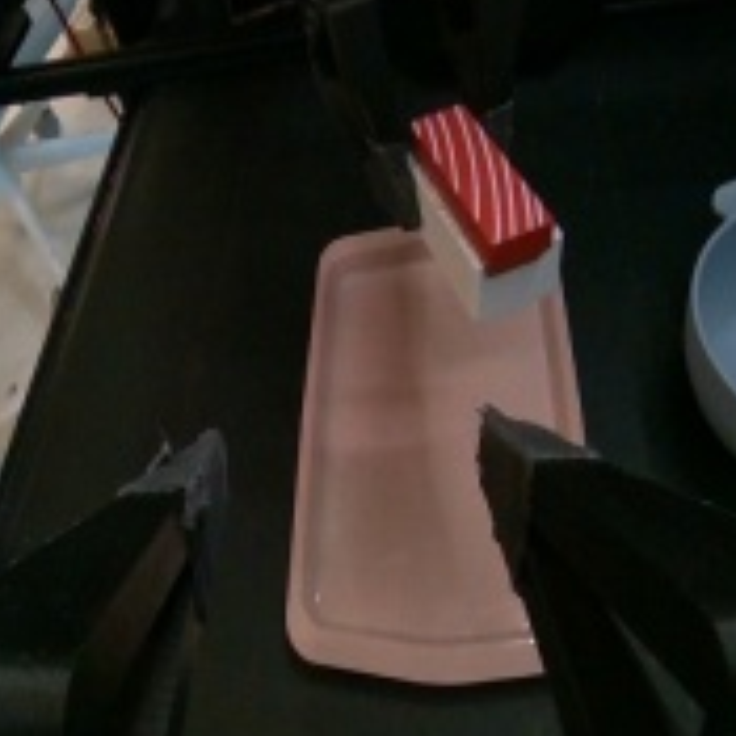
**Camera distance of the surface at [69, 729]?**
About 2.7 inches.

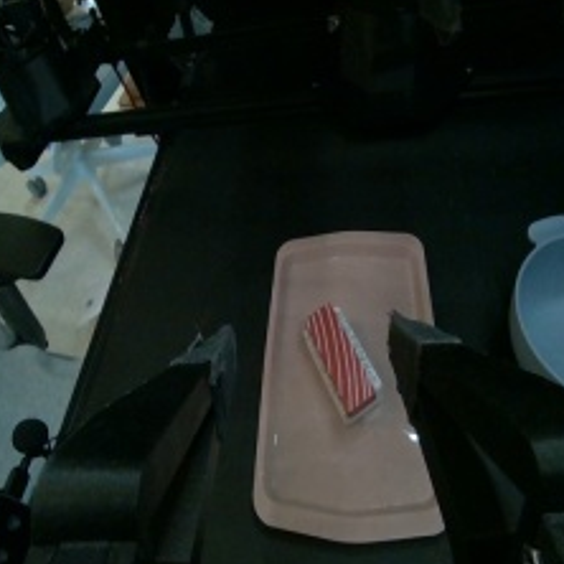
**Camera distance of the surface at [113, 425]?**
About 3.3 inches.

